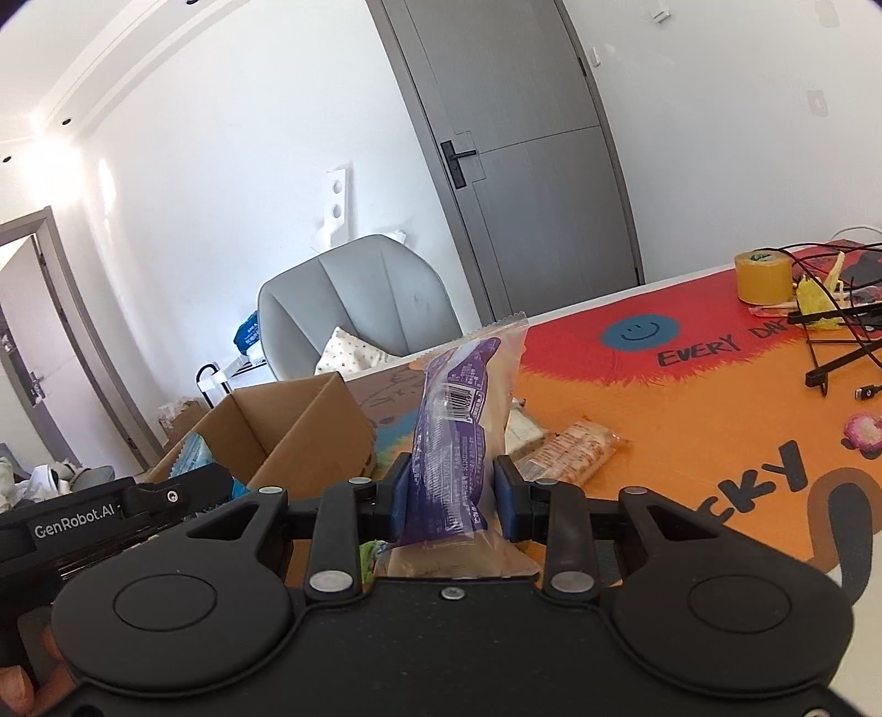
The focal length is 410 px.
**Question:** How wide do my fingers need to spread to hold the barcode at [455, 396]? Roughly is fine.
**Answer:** 1cm

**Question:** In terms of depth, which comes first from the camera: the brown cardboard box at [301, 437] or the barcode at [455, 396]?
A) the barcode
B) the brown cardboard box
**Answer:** A

